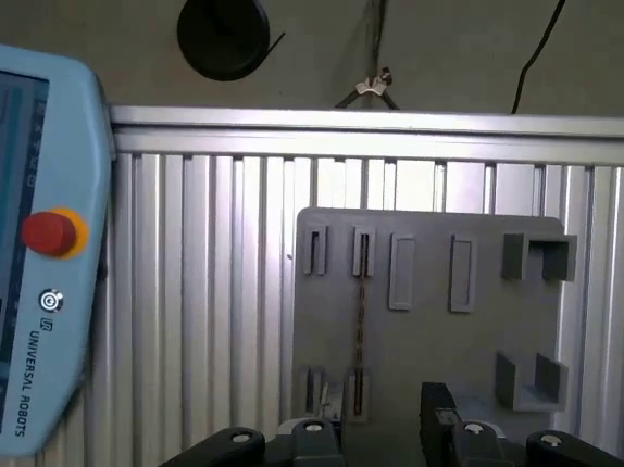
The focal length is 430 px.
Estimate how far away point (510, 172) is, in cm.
33.6
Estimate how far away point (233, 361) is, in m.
0.342
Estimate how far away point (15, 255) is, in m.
0.307
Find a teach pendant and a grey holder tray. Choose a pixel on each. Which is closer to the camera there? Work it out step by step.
Teach pendant: at (45, 273), depth ≈ 30.4 cm
Grey holder tray: at (434, 346), depth ≈ 33.6 cm
Comparison: 30.4 < 33.6
Closer: teach pendant
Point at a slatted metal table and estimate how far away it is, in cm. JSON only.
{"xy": [196, 273], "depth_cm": 33.9}
